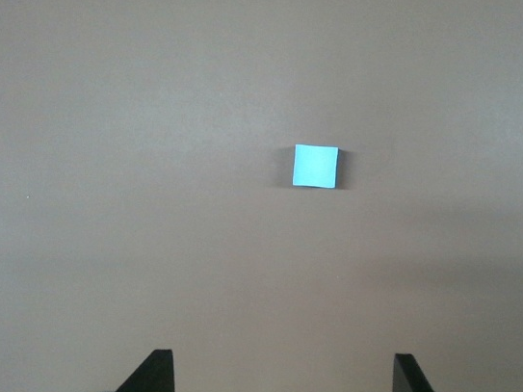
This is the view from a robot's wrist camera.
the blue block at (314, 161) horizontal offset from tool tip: 0.020 metres right
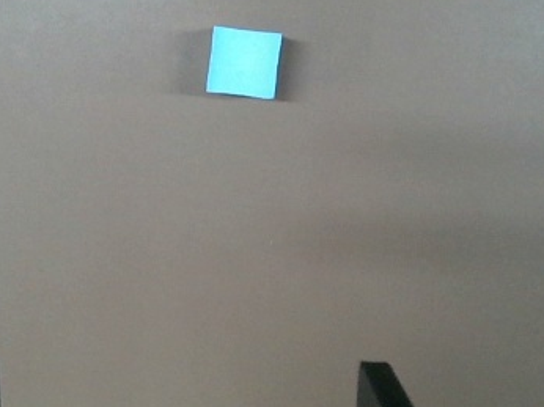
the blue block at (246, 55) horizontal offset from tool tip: 0.035 metres right
